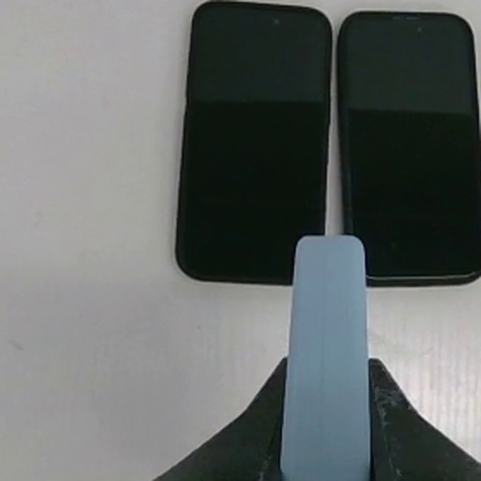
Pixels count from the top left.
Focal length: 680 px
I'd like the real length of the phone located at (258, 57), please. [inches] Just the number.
5.9
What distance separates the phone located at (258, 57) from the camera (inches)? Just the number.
14.1
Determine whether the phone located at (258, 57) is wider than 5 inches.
no
